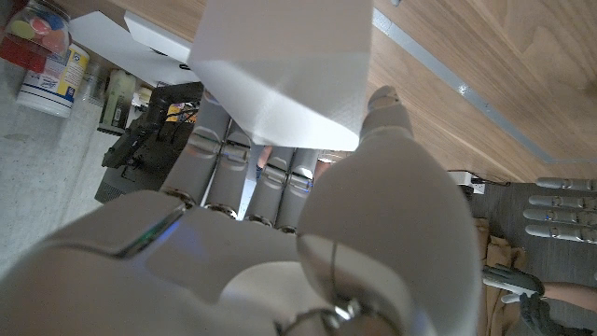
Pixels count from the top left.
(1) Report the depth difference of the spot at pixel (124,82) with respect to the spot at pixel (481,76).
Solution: 46.1 centimetres behind.
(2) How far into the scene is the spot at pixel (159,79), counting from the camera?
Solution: Estimated at 74.2 centimetres.
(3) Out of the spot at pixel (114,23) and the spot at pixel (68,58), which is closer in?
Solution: The spot at pixel (114,23) is nearer the lens.
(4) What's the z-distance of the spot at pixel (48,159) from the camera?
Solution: It's 81.1 centimetres away.
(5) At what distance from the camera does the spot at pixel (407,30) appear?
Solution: Approximately 26.9 centimetres.
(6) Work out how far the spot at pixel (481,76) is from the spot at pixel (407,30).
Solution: Just about 14.6 centimetres.
